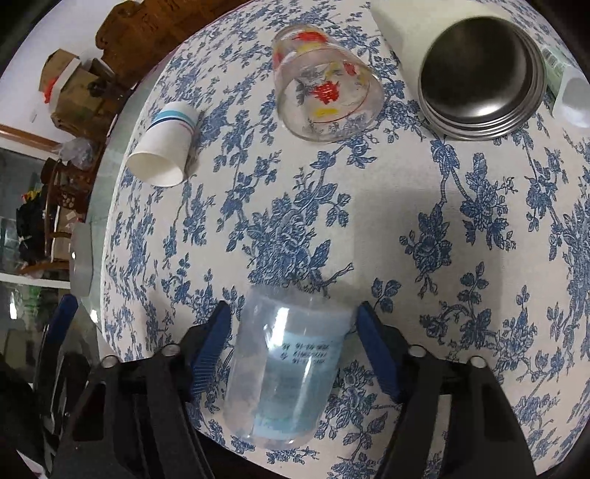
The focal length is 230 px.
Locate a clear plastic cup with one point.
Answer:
(288,365)

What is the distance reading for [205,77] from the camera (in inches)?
10.12

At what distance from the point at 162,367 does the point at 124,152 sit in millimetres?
551

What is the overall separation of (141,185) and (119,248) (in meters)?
0.113

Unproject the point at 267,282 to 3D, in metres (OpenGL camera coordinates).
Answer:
(-0.018, -0.024, -0.156)

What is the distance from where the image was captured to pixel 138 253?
0.255 metres

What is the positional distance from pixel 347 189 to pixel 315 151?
0.040 meters

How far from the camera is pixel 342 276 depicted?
0.133 m

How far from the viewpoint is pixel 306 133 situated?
0.159 m

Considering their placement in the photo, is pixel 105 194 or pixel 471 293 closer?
pixel 471 293

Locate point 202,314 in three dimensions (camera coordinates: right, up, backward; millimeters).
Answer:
(-80, -58, -182)

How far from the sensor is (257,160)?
0.576ft

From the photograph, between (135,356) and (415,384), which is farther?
(135,356)

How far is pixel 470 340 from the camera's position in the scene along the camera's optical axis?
0.092 meters

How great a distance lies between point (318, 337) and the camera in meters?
0.088

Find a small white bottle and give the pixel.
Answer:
[570,92]

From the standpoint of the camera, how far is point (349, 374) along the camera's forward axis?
122mm

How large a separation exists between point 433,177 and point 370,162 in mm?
42
